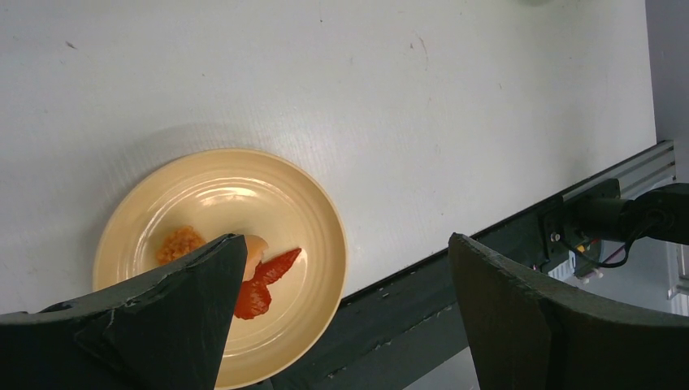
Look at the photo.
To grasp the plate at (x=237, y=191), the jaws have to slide left.
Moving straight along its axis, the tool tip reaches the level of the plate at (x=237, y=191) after 11.8 cm.
